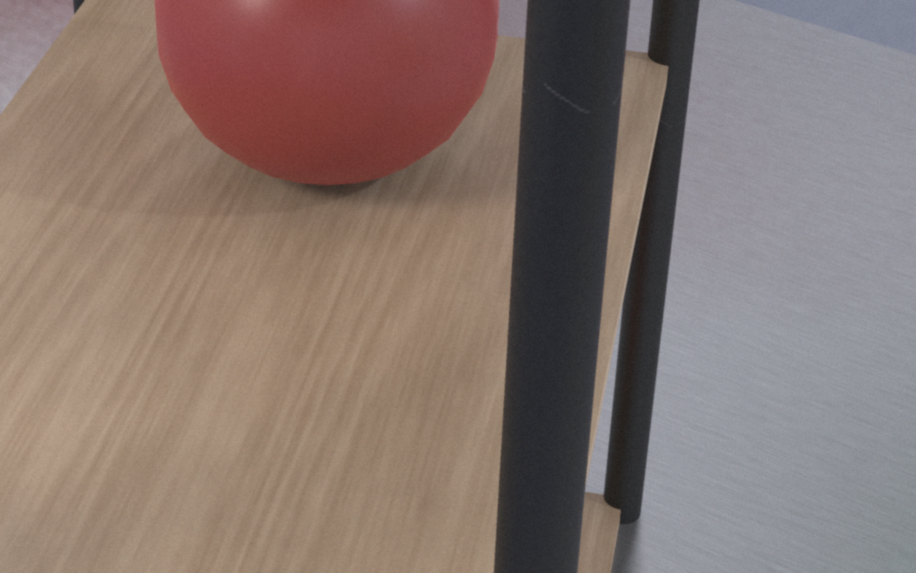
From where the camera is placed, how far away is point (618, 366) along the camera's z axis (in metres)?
0.606

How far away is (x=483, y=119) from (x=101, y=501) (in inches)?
6.67

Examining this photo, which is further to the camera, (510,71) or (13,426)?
(510,71)

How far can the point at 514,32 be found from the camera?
907mm

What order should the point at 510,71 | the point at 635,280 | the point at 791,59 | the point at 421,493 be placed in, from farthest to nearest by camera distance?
the point at 791,59
the point at 635,280
the point at 510,71
the point at 421,493

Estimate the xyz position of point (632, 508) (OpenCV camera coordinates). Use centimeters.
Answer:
(5.6, 7.1, 63.5)

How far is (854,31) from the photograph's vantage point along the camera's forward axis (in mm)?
2174

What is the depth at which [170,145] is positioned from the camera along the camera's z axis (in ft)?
1.639

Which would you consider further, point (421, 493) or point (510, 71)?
point (510, 71)

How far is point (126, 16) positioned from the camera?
554 mm

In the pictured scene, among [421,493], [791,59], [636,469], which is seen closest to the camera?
[421,493]

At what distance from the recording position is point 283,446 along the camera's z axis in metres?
0.406

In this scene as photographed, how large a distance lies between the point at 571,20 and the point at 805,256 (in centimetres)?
54.2

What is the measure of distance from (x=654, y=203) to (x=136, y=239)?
0.548ft

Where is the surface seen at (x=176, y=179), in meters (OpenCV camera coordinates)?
(-0.069, -0.026, 0.487)

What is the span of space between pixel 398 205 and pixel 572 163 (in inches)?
9.17

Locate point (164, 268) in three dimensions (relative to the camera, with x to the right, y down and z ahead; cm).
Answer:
(-6.7, -0.4, 45.6)

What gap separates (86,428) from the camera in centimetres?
40.8

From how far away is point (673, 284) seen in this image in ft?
2.454

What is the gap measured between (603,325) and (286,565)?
10.3 cm

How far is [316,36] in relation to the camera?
1.434ft

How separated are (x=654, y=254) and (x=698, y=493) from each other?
109 mm

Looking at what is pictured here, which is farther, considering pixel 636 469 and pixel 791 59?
pixel 791 59
